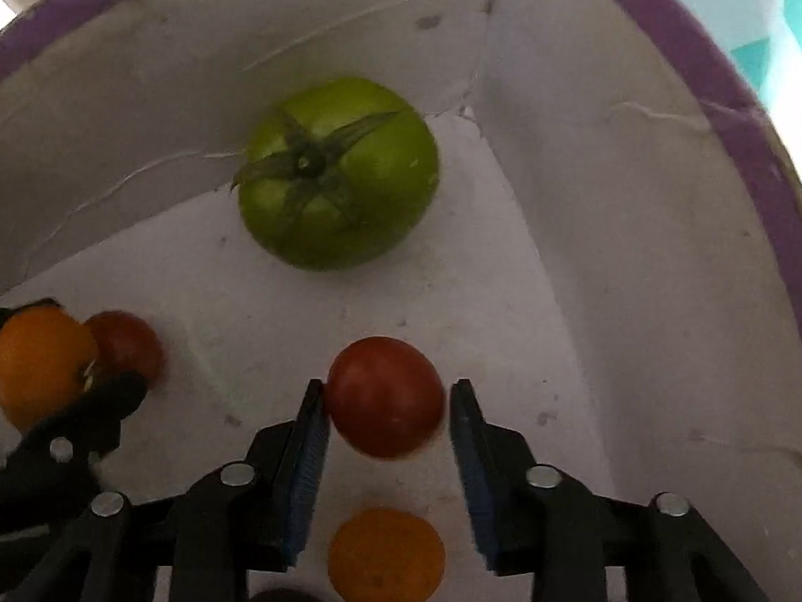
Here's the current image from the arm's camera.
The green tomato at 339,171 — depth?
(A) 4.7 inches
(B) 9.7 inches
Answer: (A) 4.7 inches
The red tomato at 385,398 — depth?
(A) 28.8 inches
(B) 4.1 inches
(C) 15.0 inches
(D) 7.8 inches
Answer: (B) 4.1 inches
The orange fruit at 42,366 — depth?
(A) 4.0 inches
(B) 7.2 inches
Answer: (A) 4.0 inches
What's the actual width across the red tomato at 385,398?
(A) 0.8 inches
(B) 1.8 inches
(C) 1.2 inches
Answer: (C) 1.2 inches
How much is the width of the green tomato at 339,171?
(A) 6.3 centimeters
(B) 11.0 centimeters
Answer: (A) 6.3 centimeters
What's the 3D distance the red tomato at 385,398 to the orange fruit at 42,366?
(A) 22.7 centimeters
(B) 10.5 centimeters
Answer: (B) 10.5 centimeters
